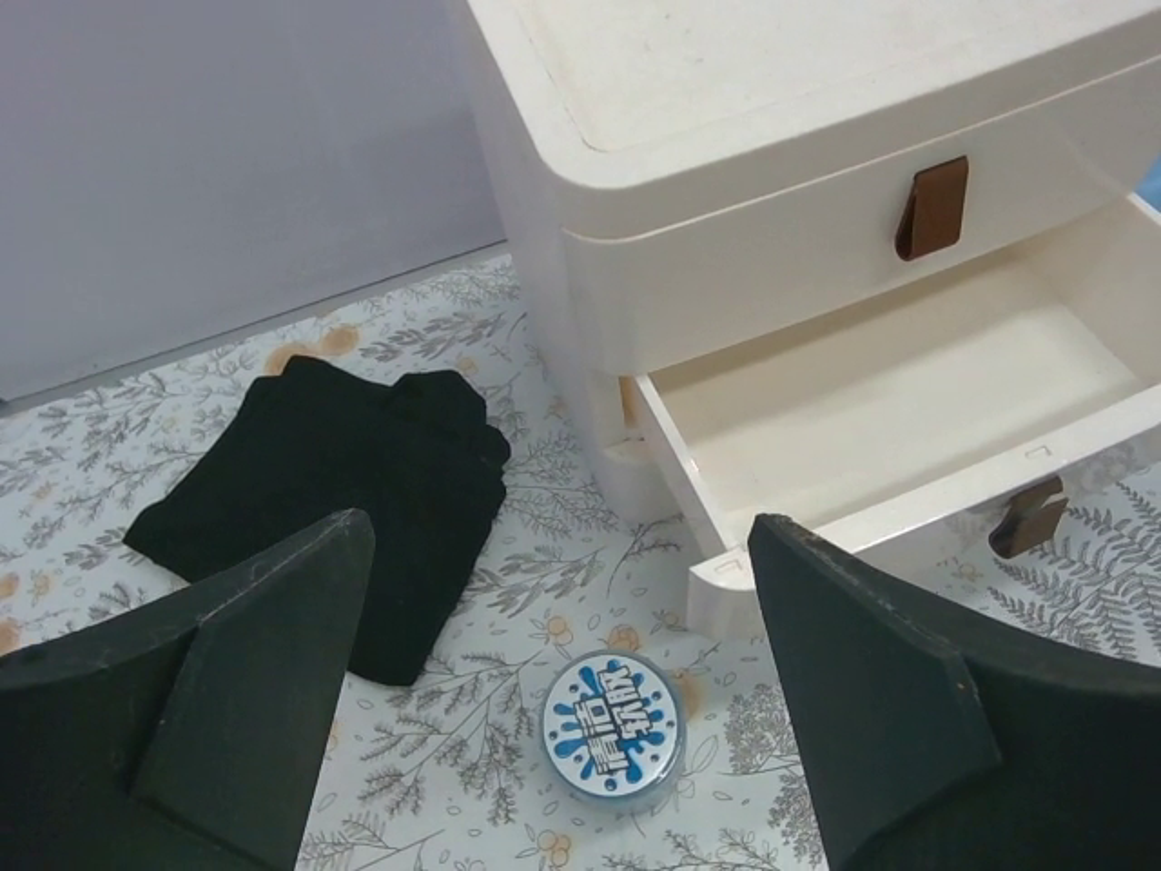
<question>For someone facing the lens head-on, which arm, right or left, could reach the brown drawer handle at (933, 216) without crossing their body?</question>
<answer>Left</answer>
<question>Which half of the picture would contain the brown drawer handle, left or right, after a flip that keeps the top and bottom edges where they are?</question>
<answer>Left</answer>
